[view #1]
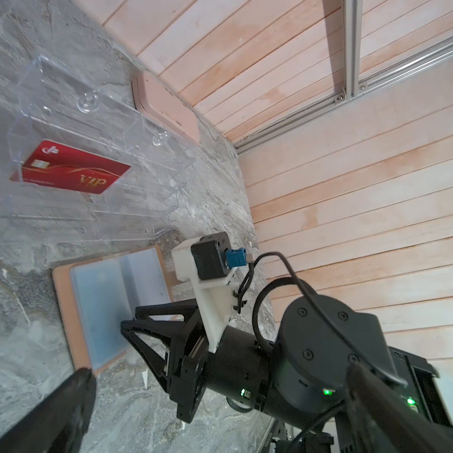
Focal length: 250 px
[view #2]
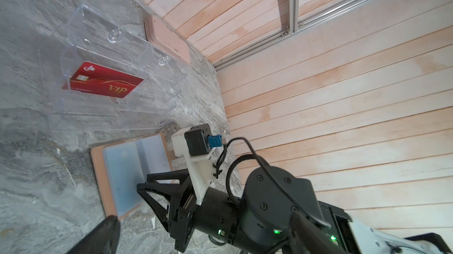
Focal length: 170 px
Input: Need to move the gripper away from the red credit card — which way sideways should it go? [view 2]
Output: Right.
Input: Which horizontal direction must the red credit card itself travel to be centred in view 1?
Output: Right.
